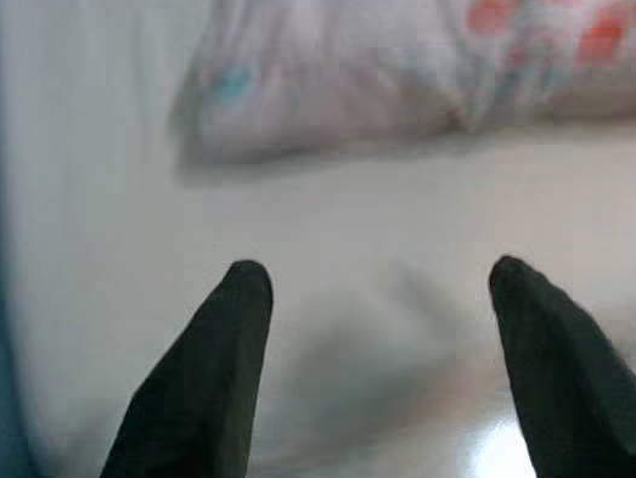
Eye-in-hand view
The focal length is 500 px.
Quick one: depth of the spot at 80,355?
Looks like 33.2 centimeters.
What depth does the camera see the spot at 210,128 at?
About 33.7 centimeters.
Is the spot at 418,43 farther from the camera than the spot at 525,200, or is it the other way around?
The more distant is the spot at 525,200.
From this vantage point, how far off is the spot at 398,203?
Looks like 35.7 centimeters.
